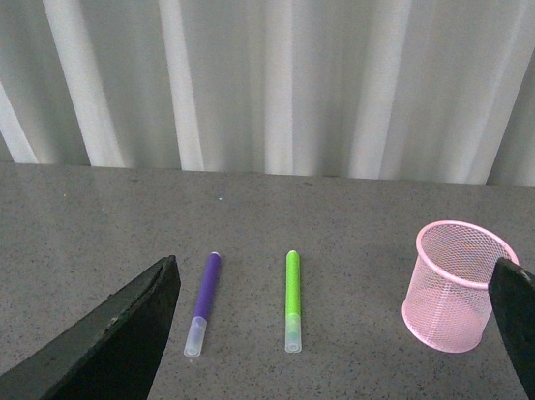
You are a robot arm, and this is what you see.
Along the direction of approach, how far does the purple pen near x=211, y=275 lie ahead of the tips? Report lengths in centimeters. 25.3 centimeters from the fingertips.
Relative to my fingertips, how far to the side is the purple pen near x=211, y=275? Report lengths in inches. It's 4.1 inches to the left.
